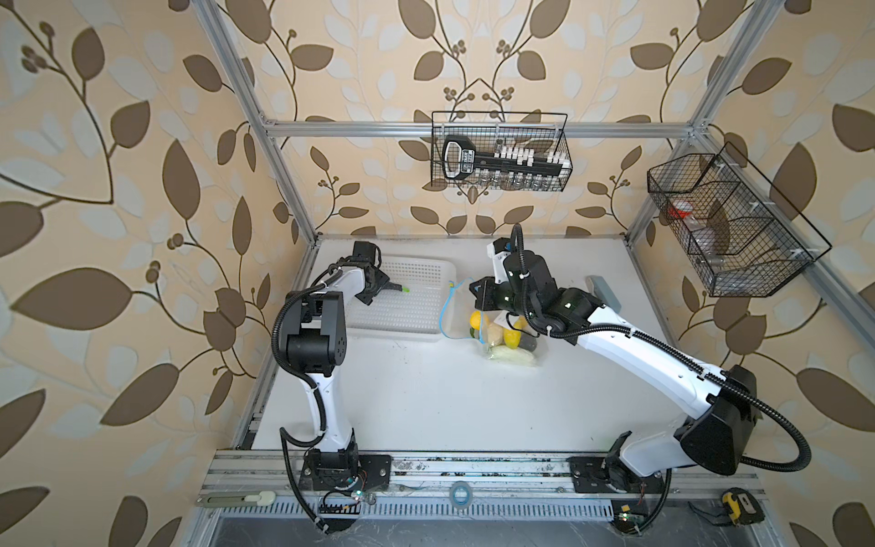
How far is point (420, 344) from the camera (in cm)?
96.9
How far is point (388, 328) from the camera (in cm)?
99.8
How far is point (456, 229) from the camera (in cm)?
125.0
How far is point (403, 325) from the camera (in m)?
1.00
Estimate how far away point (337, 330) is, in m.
0.56
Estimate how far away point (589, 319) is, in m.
0.52
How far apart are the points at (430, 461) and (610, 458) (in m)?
0.39
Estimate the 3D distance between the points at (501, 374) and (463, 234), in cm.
55.4
